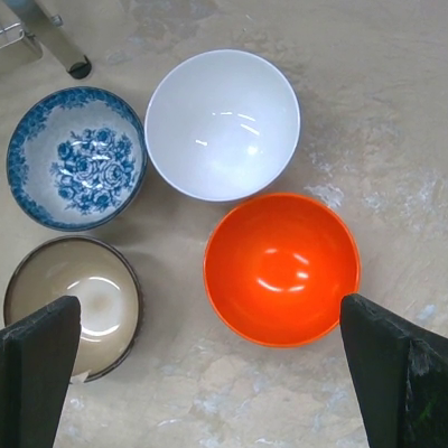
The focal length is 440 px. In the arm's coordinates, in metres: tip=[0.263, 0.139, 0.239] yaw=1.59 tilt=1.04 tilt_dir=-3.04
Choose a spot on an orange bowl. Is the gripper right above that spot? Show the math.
Orange bowl: pixel (280, 268)
Going straight down, the gripper lands at: (247, 312)
Error right in the image ≈ 0.026 m
Error up in the image ≈ 0.036 m
Image right, in the arm's axes = (cos(yaw), sin(yaw)) = (cos(1.59), sin(1.59)) = (-0.019, 1.000)
Image up, in the arm's axes = (-sin(yaw), cos(yaw)) = (-1.000, -0.019)
Move = error right × image right + error up × image up = 0.026 × (-0.019, 1.000) + 0.036 × (-1.000, -0.019) = (-0.036, 0.025) m
Target = tip + move = (0.263, 0.139) + (-0.036, 0.025) = (0.227, 0.164) m
Distance to move = √((-0.036)² + 0.025²) = 0.044 m
Lined up (within 0.02 m)? 0.044 ≥ 0.02, so no
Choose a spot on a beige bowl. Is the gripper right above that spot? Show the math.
Beige bowl: pixel (78, 267)
Going straight down, the gripper lands at: (247, 312)
Error right in the image ≈ -0.141 m
Error up in the image ≈ 0.039 m
Image right, in the arm's axes = (cos(yaw), sin(yaw)) = (cos(1.59), sin(1.59)) = (-0.019, 1.000)
Image up, in the arm's axes = (-sin(yaw), cos(yaw)) = (-1.000, -0.019)
Move = error right × image right + error up × image up = -0.141 × (-0.019, 1.000) + 0.039 × (-1.000, -0.019) = (-0.036, -0.142) m
Target = tip + move = (0.263, 0.139) + (-0.036, -0.142) = (0.227, -0.003) m
Distance to move = √((-0.036)² + (-0.142)²) = 0.146 m
Lined up (within 0.02 m)? 0.146 ≥ 0.02, so no
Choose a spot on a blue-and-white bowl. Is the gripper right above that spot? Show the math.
Blue-and-white bowl: pixel (76, 160)
Going straight down, the gripper lands at: (247, 312)
Error right in the image ≈ -0.153 m
Error up in the image ≈ 0.137 m
Image right, in the arm's axes = (cos(yaw), sin(yaw)) = (cos(1.59), sin(1.59)) = (-0.019, 1.000)
Image up, in the arm's axes = (-sin(yaw), cos(yaw)) = (-1.000, -0.019)
Move = error right × image right + error up × image up = -0.153 × (-0.019, 1.000) + 0.137 × (-1.000, -0.019) = (-0.134, -0.156) m
Target = tip + move = (0.263, 0.139) + (-0.134, -0.156) = (0.129, -0.017) m
Distance to move = √((-0.134)² + (-0.156)²) = 0.206 m
Lined up (within 0.02 m)? 0.206 ≥ 0.02, so no
